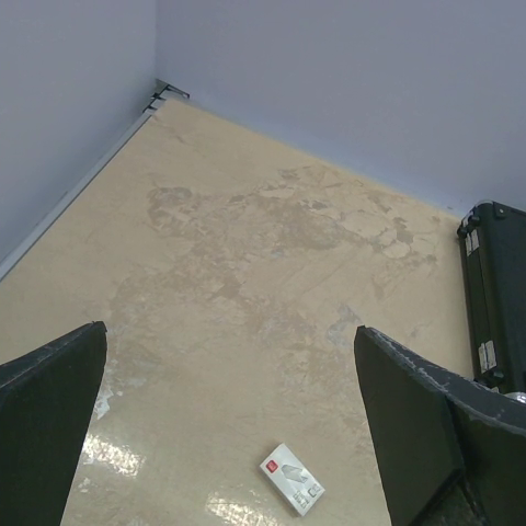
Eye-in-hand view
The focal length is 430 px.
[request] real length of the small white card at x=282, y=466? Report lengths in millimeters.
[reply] 53 millimeters
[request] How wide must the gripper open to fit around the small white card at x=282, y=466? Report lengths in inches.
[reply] 1.1 inches
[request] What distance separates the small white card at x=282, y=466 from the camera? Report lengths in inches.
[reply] 14.6 inches
